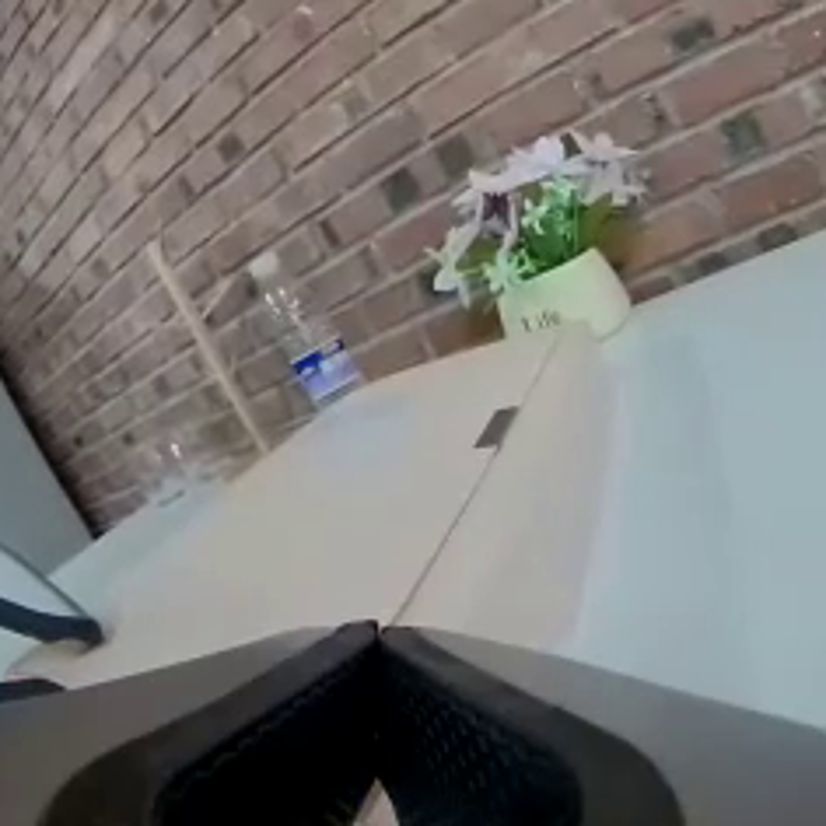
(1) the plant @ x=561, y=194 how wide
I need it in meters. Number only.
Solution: 0.101
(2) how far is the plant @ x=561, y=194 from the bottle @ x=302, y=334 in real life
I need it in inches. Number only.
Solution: 11.4
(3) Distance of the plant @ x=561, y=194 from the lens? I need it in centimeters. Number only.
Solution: 43.1
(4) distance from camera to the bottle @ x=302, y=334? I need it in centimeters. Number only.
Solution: 55.0
